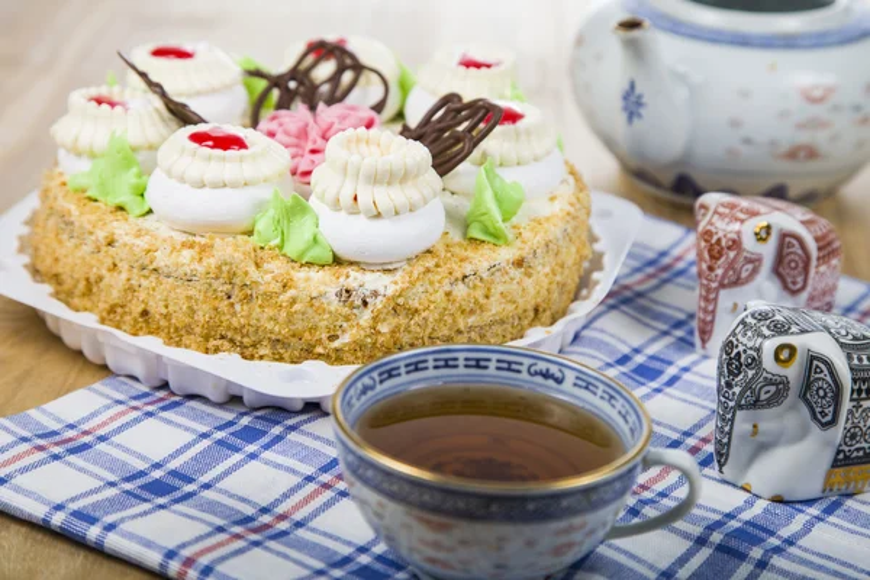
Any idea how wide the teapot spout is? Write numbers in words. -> three centimetres
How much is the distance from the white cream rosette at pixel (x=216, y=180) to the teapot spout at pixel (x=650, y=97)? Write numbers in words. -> twenty-four centimetres
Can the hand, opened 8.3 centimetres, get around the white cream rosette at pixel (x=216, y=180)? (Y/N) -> Y
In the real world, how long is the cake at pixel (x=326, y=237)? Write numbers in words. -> twenty-one centimetres
